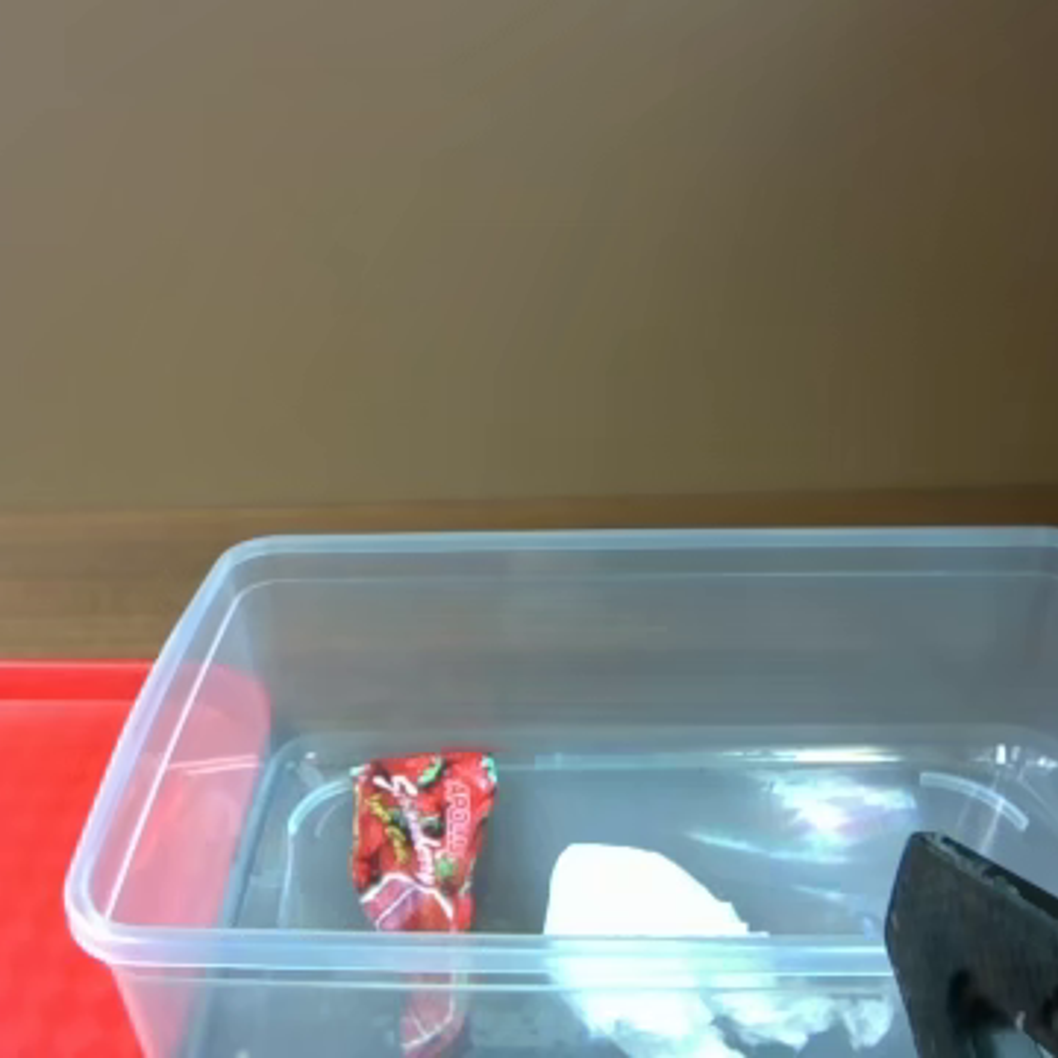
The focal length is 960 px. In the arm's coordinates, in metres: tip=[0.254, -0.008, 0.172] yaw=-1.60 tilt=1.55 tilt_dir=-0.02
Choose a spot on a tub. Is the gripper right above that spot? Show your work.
Tub: pixel (680, 574)
Where the gripper would land: below the picture
Error right in the picture ≈ 0.084 m
Error up in the picture ≈ 0.231 m
Picture right, in the arm's axes = (cos(yaw), sin(yaw)) = (cos(-1.60), sin(-1.60)) = (-0.029, -1.000)
Picture up, in the arm's axes = (-sin(yaw), cos(yaw)) = (1.000, -0.029)
Move = error right × picture right + error up × picture up = 0.084 × (-0.029, -1.000) + 0.231 × (1.000, -0.029) = (0.229, -0.091) m
Goal = tip + move = (0.254, -0.008) + (0.229, -0.091) = (0.483, -0.099) m
Length of the move = √(0.229² + (-0.091)²) = 0.246 m
Lined up (within 0.02 m)? 0.246 ≥ 0.02, so no
